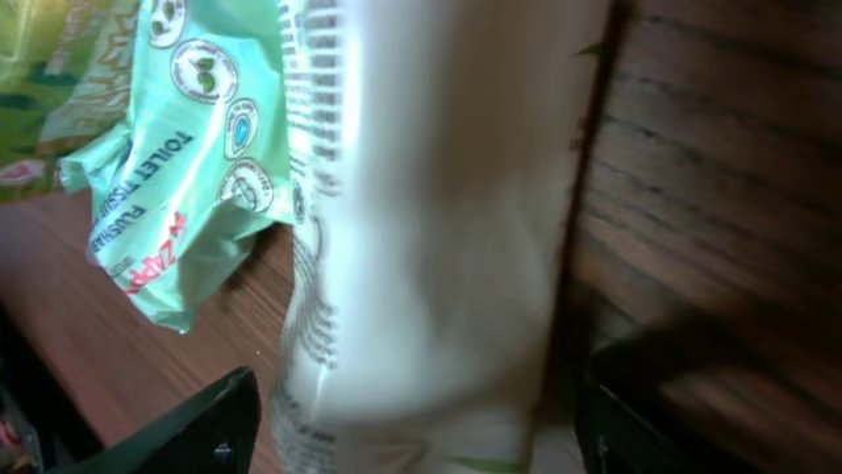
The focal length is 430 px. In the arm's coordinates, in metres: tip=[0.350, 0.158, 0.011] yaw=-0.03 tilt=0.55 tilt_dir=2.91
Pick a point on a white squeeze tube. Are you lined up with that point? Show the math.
White squeeze tube: at (440, 86)
Where the gripper would land: (416, 391)
Offset right in the image: about 0.010 m
Offset up in the image: about 0.064 m
Image right, in the arm's axes = (cos(yaw), sin(yaw)) = (cos(-0.03), sin(-0.03)) = (1.000, -0.030)
Image up, in the arm's axes = (-sin(yaw), cos(yaw)) = (0.030, 1.000)
Move = offset right * image right + offset up * image up = 0.010 * (1.000, -0.030) + 0.064 * (0.030, 1.000) = (0.012, 0.064) m
Goal = tip + move = (0.350, 0.158) + (0.012, 0.064) = (0.362, 0.222) m
Distance to move = sqrt(0.012^2 + 0.064^2) = 0.065 m
Lined up (within 0.02 m)? 0.065 >= 0.02, so no
